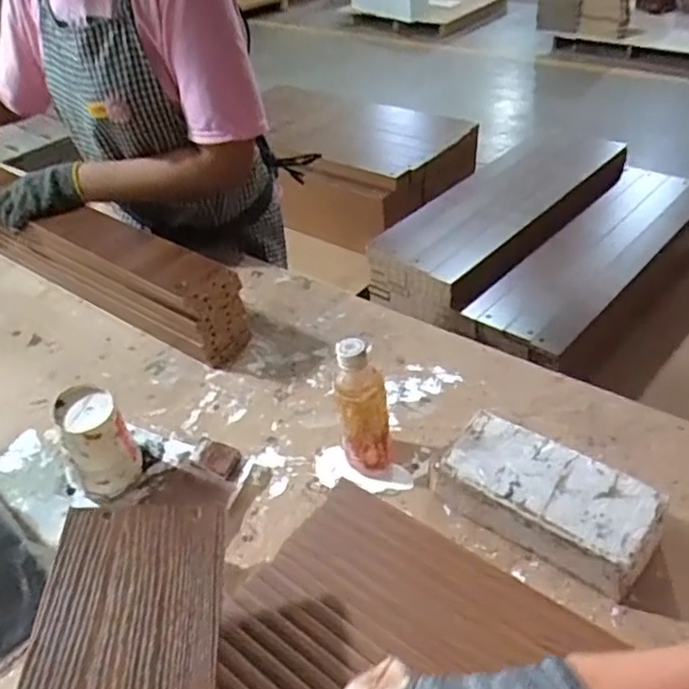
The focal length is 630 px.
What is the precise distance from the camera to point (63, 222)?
0.99m

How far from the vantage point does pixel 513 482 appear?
2.079 ft

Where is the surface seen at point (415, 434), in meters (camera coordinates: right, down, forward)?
(0.088, 0.111, 0.776)

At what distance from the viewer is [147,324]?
96.6 centimetres

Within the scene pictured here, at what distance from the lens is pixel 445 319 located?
1.83m

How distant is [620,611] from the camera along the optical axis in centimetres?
58.4

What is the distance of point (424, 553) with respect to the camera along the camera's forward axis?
52.3cm

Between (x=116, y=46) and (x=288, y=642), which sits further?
(x=116, y=46)

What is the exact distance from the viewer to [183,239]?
3.692ft

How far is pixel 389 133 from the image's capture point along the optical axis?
2.65 meters

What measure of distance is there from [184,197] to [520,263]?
1169mm

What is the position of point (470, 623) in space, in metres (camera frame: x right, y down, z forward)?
(0.095, 0.211, 0.475)

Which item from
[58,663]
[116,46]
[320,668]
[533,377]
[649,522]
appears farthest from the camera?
[116,46]

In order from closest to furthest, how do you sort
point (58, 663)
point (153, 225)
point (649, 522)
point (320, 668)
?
point (58, 663) < point (320, 668) < point (649, 522) < point (153, 225)

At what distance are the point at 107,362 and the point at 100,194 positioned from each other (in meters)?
0.29

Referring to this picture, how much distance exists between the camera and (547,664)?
348mm

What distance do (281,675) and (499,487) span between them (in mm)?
281

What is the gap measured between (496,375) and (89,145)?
0.75m

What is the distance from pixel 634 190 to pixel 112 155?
197.2cm

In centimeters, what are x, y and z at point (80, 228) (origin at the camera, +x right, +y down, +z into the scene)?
(-41.1, -18.1, 98.0)

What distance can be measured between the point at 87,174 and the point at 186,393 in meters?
0.42

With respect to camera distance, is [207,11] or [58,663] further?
[207,11]

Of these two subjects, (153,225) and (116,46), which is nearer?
(116,46)
